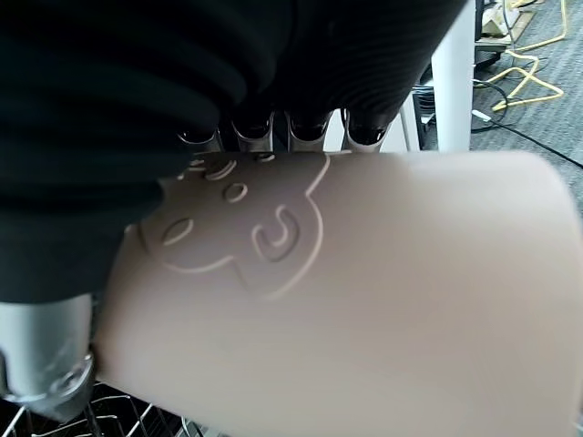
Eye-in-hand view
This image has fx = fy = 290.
The camera sees point (287, 216) at a depth of 76 millimeters.
Point (99, 299) appears at a camera distance of 73 millimeters.
From where the picture was taken, point (336, 292) is about 68 millimeters away.
Point (151, 192) sits 64 millimeters from the camera.
From where the picture was taken, point (327, 339) is about 67 millimeters away.
